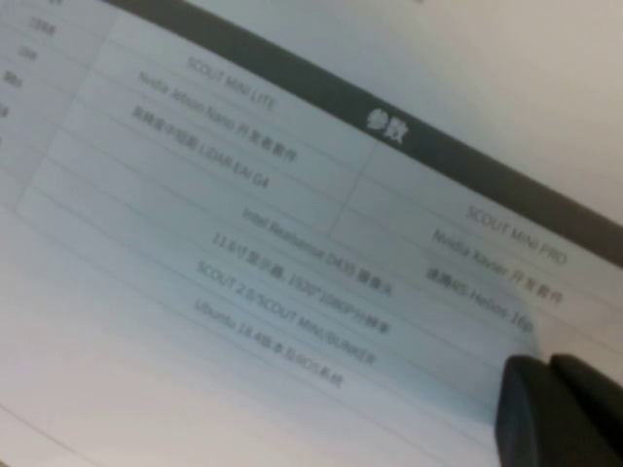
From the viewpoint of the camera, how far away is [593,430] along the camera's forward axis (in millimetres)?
86

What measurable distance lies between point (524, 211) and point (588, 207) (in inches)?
0.52

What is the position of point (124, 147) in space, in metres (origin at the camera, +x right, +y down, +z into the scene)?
(-0.043, -0.022, 0.142)

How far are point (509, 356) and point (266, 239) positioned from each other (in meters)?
0.06

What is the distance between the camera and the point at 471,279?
0.429 ft

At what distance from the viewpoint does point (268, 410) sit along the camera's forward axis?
13.5cm

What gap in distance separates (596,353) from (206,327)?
8.6 centimetres

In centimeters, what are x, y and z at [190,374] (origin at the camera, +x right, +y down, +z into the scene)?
(-2.7, 3.2, 13.8)

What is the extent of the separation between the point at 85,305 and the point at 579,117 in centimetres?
12.1

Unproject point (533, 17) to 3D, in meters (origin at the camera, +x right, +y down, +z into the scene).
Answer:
(0.052, -0.050, 0.133)

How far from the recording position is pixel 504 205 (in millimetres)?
131

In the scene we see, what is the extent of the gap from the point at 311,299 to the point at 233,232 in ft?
0.08

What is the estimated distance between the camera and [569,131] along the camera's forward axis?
0.424 feet

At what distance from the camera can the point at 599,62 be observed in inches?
5.10

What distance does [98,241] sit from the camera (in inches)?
5.60

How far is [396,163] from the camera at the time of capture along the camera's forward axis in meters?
0.13

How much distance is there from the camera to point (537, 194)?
13.0 cm
